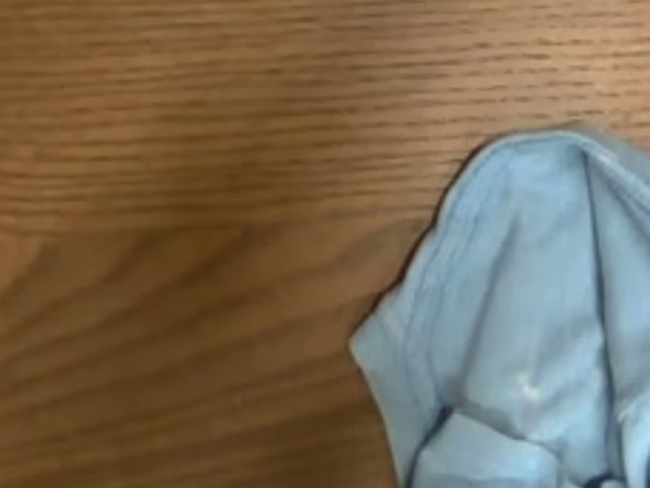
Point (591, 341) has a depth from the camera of 0.289 metres.
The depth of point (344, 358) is 0.301 metres.
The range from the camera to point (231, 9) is 0.295 metres.
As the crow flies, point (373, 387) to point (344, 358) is 0.013 metres.
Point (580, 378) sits 0.289 metres from the camera.
